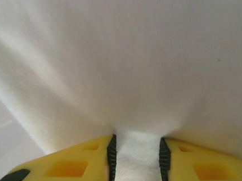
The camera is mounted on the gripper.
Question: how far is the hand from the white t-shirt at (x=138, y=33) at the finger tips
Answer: Approximately 2 inches.

